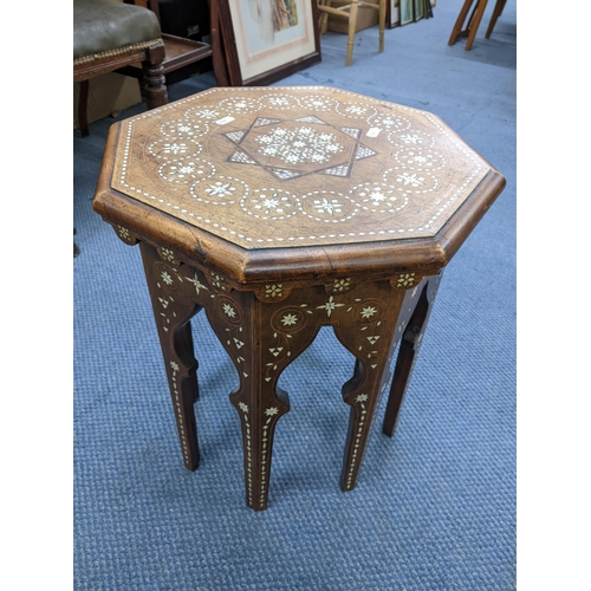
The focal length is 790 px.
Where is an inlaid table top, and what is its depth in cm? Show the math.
Position in the image: (297, 179)
Edge pixels: (105, 168), (499, 189)
Span in pixels = sqrt((499 - 105)**2 + (189 - 168)**2) = 395 px
Actual span ~ 44.5 cm
Depth = focal length * actual span / span in pixels = 790 * 44.5 / 395 = 89.0 cm
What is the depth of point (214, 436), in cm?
118.3
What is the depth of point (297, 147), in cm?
95.1
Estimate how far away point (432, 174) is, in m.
0.911
